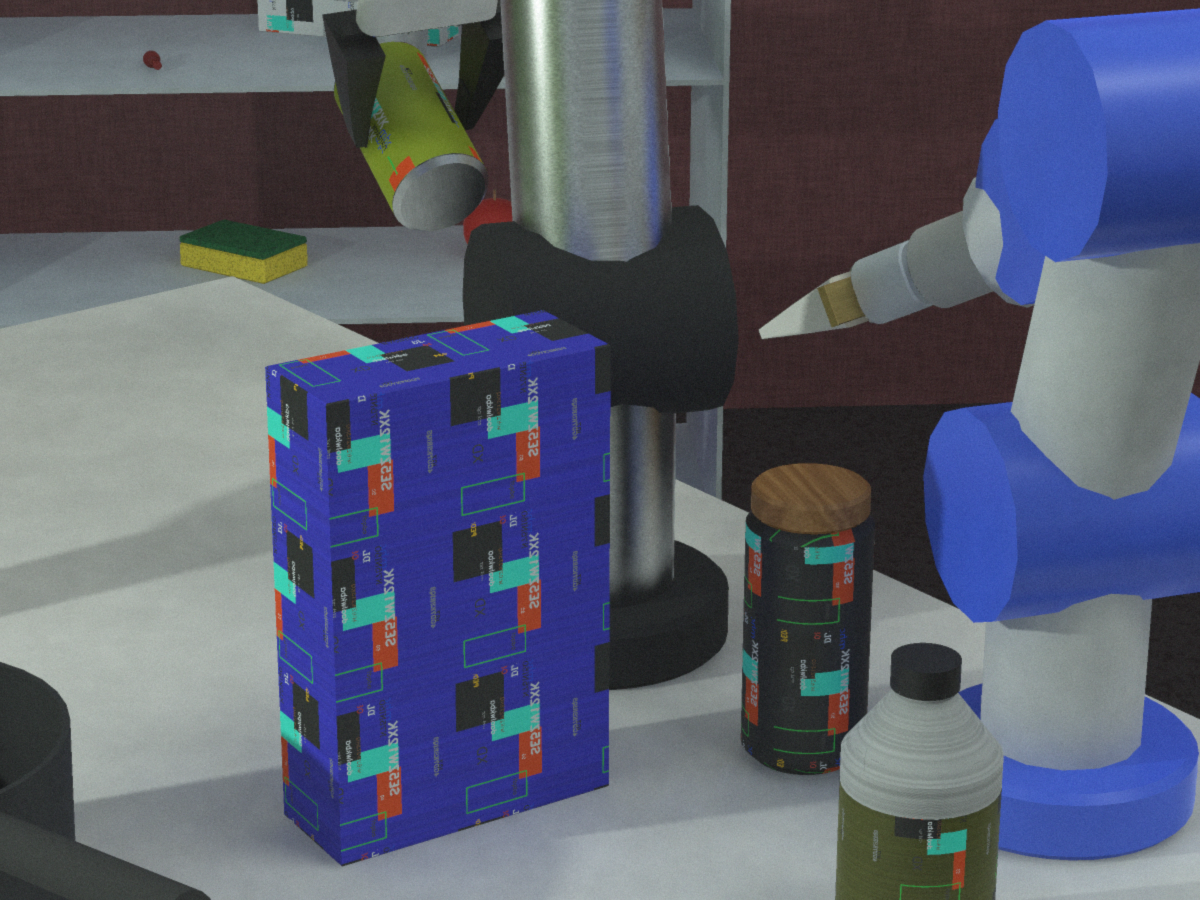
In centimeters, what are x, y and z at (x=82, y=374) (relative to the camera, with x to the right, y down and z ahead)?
(-35.3, -5.1, 197.8)

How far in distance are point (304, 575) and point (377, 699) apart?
67 millimetres

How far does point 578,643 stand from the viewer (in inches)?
54.72

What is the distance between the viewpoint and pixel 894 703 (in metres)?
1.232

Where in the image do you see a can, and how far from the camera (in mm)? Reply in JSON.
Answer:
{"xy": [420, 145], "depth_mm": 1850}

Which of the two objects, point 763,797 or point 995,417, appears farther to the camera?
point 763,797

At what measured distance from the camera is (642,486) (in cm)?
152.3

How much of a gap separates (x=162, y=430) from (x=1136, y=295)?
0.817 meters

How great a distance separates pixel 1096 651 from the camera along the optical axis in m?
1.350

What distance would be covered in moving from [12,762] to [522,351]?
30.5 cm

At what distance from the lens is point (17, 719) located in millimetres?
1341

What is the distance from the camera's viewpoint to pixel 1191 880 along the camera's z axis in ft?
4.414

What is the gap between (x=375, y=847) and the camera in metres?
1.362

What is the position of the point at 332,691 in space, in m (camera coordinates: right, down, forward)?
(-0.122, 0.110, 1.324)

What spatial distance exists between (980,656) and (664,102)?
0.347 meters

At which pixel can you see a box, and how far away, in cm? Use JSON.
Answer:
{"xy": [441, 580], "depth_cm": 133.4}

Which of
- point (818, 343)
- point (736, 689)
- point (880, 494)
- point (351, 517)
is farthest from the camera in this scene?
point (818, 343)

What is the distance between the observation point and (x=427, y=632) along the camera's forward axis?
4.393 ft
